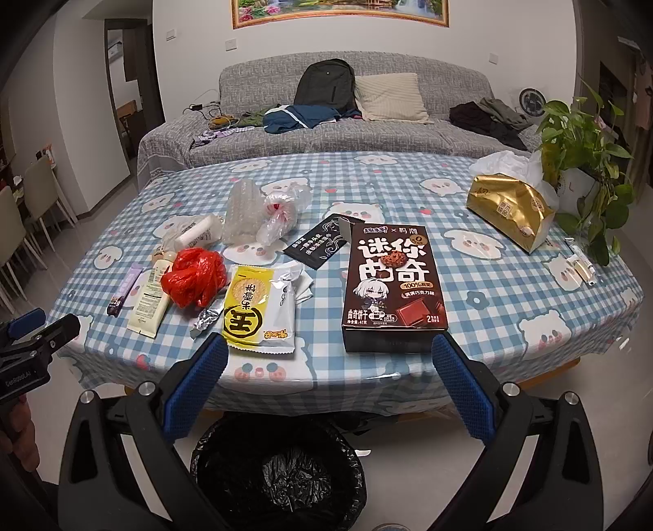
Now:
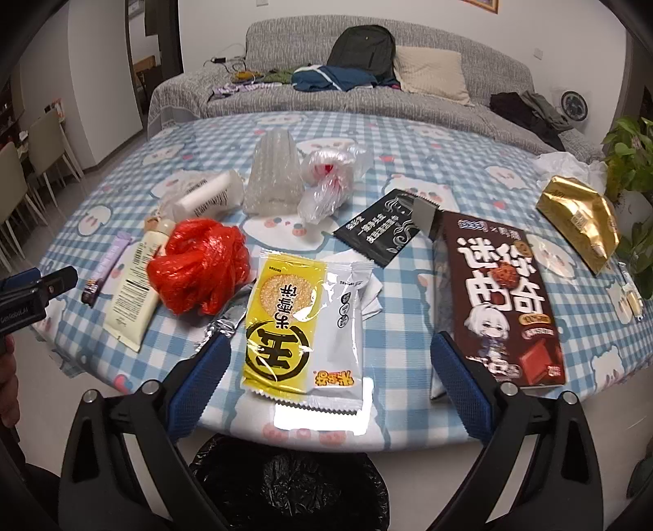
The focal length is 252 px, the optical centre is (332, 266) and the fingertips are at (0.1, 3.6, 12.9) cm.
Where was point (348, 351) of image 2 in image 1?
[285, 318]
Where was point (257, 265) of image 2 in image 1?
[231, 275]
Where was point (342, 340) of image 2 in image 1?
[281, 312]
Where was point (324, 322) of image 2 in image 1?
[271, 304]
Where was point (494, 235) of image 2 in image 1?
[392, 234]
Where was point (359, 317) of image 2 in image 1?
[292, 298]
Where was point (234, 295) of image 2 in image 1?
[217, 293]
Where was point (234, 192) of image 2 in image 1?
[215, 230]
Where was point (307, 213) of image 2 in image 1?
[262, 239]
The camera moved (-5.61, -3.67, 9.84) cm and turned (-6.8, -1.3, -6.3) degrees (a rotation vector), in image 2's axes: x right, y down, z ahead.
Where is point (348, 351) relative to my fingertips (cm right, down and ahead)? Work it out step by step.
Same point in image 1: (285, 318)
Lens distortion: small
With the camera's turn undone = (285, 318) rotated by (6.8, 1.3, 6.3) degrees = (288, 282)
Parallax in y = 282 - 351 = -69 px
Pixels from centre = 282 - 266 = 16 px
Depth = (focal length × move down - pixels from centre × move ahead) / parallax = (252 × (-3.67) - 16 × 9.84) / (-69) = (-924.84 - 157.44) / (-69) = -1082.28 / (-69) = 15.7 cm
Right of the camera ≈ 1.0 cm
Down from the camera ≈ 5.5 cm
From the fingertips = (right, down, depth) - fingertips = (1.0, 5.5, 15.7) - (0.1, 3.6, 12.9) = (0.9, 1.9, 2.8) cm
Between the fingers? no
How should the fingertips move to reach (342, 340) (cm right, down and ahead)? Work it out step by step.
Same point in image 1: (281, 312)
Lens distortion: small
With the camera's turn undone = (281, 312) rotated by (6.8, 1.3, 6.3) degrees = (285, 276)
Parallax in y = 276 - 340 = -64 px
Pixels from centre = 276 - 266 = 10 px
Depth = (focal length × move down - pixels from centre × move ahead) / parallax = (252 × (-3.67) - 10 × 9.84) / (-64) = (-924.84 - 98.4) / (-64) = -1023.24 / (-64) = 16.0 cm
Right of the camera ≈ 0.6 cm
Down from the camera ≈ 4.9 cm
From the fingertips = (right, down, depth) - fingertips = (0.6, 4.9, 16.0) - (0.1, 3.6, 12.9) = (0.5, 1.3, 3.1) cm
Between the fingers? no
